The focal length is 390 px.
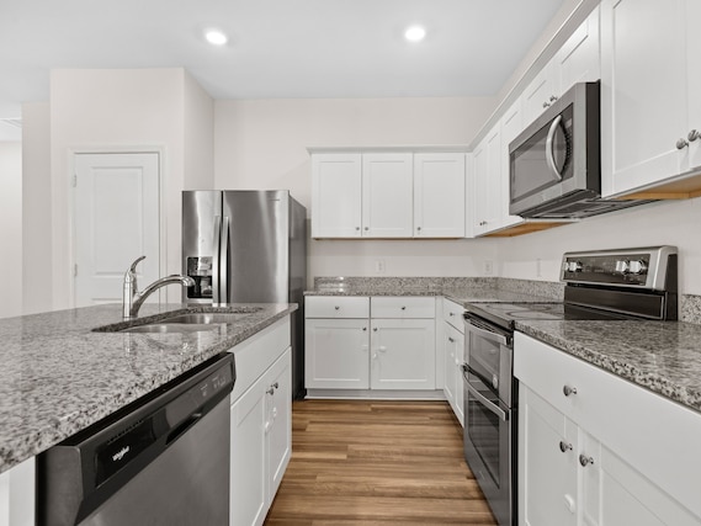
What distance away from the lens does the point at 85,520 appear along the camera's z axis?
0.58m

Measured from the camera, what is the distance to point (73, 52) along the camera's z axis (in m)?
3.09

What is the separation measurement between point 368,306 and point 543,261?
4.42 feet

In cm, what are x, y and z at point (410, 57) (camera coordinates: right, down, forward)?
(47, -161, 308)

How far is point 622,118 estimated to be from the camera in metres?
1.34

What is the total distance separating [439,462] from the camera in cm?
222

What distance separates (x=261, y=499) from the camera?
152 cm

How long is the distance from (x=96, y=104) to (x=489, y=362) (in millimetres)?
3648

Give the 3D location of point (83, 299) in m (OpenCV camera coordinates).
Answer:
(-2.25, 0.31, 3.35)

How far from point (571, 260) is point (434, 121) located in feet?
7.32

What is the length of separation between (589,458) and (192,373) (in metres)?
1.03

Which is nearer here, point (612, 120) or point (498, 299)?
point (612, 120)

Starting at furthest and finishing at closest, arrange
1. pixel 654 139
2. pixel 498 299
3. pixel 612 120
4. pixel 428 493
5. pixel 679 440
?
pixel 498 299 > pixel 428 493 > pixel 612 120 > pixel 654 139 > pixel 679 440

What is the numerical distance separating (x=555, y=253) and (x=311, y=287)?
86.4 inches

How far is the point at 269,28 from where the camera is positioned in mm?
2755

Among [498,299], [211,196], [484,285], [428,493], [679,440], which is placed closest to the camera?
[679,440]

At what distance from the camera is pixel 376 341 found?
3234 mm

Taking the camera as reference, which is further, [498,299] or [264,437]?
[498,299]

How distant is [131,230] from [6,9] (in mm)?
1618

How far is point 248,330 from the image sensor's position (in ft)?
4.26

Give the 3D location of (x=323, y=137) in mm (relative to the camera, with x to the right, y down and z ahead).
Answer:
(-265, -1236, 3884)

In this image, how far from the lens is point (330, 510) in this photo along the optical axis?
181 centimetres

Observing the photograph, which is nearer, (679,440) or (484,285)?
(679,440)
